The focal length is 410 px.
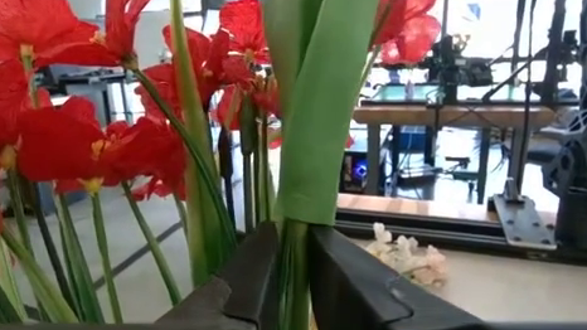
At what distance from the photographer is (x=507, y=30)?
2897 millimetres

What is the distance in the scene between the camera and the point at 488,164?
2.673m

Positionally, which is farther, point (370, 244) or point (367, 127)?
point (367, 127)

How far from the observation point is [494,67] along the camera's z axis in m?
2.078

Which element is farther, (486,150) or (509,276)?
(486,150)

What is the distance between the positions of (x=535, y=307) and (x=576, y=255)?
0.127 m

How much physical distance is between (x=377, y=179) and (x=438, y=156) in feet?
3.930

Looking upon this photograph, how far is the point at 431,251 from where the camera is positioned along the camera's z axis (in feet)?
1.542

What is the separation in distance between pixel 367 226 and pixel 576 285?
0.793 ft

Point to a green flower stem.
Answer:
[290,281]

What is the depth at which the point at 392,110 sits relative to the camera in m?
1.826

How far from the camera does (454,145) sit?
294.6 cm

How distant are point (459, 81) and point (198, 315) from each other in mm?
2226

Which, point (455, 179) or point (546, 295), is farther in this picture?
point (455, 179)

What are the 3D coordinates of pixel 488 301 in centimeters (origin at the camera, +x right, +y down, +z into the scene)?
(20.2, 14.3, 44.4)

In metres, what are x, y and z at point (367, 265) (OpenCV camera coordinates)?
(0.014, 0.019, 0.080)

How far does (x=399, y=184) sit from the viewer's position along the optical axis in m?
2.674

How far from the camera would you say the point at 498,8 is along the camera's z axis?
2.896 metres
